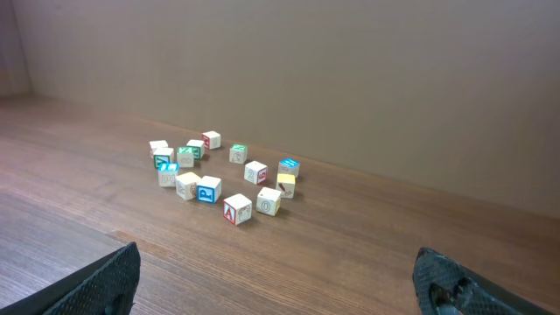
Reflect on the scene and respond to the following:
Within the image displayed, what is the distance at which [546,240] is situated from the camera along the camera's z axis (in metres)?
0.455

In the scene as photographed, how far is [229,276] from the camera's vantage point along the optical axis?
1.054 feet

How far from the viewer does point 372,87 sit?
0.553m

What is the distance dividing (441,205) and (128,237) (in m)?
0.515

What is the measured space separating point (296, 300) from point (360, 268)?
0.099 metres

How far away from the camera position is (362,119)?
580mm

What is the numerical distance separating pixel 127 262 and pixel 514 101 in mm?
618

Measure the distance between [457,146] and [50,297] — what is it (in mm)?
621

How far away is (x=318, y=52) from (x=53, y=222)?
1.684 feet

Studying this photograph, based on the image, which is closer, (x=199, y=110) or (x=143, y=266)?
(x=143, y=266)

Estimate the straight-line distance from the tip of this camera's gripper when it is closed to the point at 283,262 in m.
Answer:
0.272

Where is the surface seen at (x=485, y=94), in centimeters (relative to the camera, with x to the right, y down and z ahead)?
(36.6, -11.0, 49.5)

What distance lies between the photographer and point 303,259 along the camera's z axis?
0.356 metres

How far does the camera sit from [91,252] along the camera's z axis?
0.329m

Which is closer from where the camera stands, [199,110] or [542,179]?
[542,179]

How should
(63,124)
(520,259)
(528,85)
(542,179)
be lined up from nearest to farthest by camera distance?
(520,259) → (528,85) → (542,179) → (63,124)

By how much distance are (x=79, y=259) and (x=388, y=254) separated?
38.0 cm

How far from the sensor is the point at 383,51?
0.524 m

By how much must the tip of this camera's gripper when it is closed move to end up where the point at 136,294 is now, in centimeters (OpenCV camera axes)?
(-14.3, 10.6, 19.3)

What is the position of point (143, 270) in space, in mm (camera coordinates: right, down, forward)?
(-149, 127, 314)

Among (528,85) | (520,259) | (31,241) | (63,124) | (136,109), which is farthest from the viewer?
(136,109)

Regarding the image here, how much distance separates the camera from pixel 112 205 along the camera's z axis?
16.23 inches

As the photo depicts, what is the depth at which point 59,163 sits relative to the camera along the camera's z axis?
504 mm

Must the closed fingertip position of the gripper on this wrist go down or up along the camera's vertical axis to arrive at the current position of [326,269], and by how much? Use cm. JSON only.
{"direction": "down", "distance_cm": 10.2}

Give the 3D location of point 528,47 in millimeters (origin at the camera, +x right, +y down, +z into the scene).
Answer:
(404, -176, 454)

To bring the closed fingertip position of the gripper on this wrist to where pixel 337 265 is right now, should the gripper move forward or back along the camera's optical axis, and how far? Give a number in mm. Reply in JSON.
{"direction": "forward", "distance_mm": 259}
